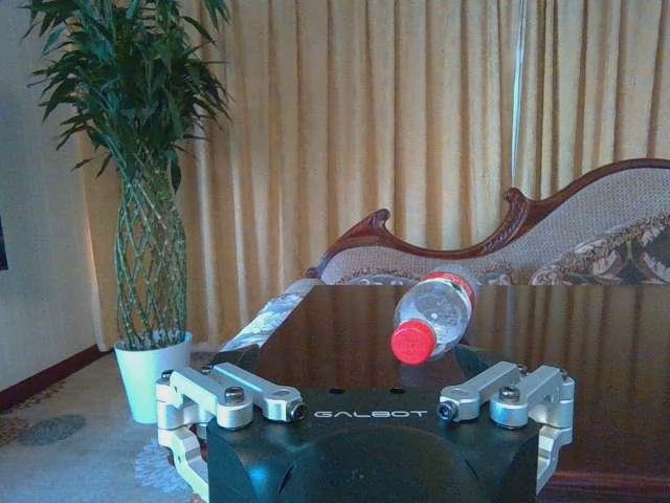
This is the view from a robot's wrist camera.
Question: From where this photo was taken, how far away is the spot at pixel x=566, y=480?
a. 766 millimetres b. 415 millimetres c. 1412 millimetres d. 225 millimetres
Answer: d

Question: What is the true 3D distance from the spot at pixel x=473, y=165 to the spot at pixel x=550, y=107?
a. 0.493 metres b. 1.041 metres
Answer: a

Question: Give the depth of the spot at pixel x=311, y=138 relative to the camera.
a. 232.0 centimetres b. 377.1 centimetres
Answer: a

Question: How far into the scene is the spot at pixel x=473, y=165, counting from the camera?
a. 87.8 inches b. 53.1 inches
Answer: a

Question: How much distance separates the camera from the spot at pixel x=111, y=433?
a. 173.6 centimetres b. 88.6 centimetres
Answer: a

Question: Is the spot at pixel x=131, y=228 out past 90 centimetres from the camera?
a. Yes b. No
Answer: a

